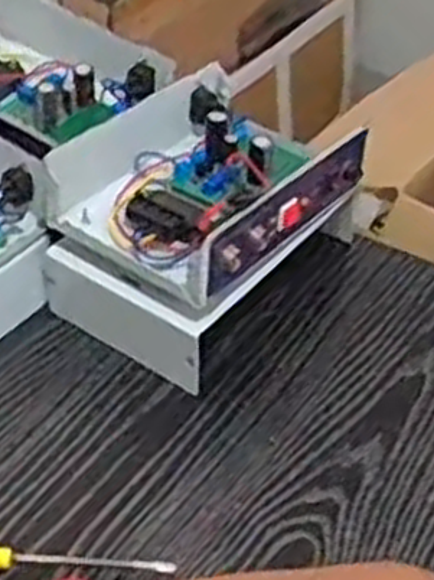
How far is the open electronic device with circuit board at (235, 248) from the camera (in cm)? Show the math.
Opposite edges: (363, 128), (168, 381)
Physical size ≈ 24.1 cm
Size in the image = √((363 − 168)² + (381 − 128)²) = 319 px
Focal length ≈ 1030 px
Distance = focal length × physical size ÷ size in the image = 1030 × 24.1 ÷ 319 = 77.8 cm
